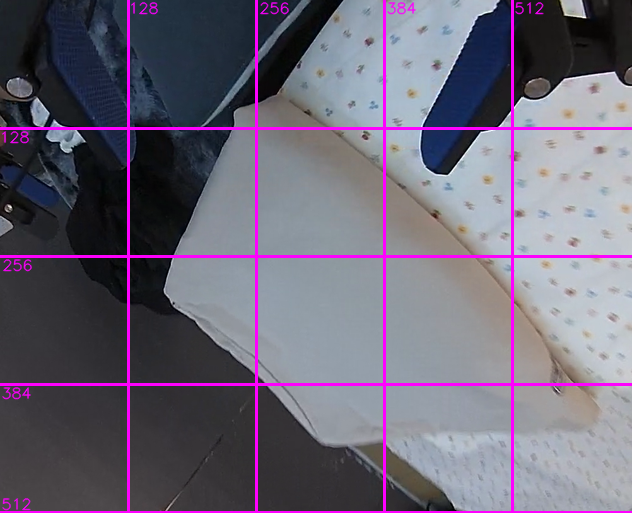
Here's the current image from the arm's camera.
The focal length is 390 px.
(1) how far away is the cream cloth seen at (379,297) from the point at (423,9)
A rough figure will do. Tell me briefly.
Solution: It comes to 0.21 m.
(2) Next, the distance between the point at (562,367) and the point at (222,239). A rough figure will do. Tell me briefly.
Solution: It comes to 0.35 m.
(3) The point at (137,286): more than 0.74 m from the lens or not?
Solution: Yes.
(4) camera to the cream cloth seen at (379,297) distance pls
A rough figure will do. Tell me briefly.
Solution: About 0.29 m.
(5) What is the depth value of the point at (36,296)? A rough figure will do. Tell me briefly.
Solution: Looks like 0.97 m.
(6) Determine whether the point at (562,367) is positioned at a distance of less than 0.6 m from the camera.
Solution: Yes.
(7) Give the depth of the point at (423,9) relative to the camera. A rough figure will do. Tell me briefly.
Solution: Its depth is about 0.22 m.
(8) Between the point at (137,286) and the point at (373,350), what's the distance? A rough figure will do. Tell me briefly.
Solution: Just about 0.88 m.
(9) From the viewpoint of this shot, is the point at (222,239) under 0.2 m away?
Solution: No.
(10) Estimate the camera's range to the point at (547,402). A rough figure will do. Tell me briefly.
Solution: Depth: 0.28 m.
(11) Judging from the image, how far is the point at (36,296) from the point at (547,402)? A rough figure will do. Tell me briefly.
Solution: They're about 1.27 m apart.
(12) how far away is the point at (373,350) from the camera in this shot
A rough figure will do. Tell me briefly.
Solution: Roughly 0.32 m.
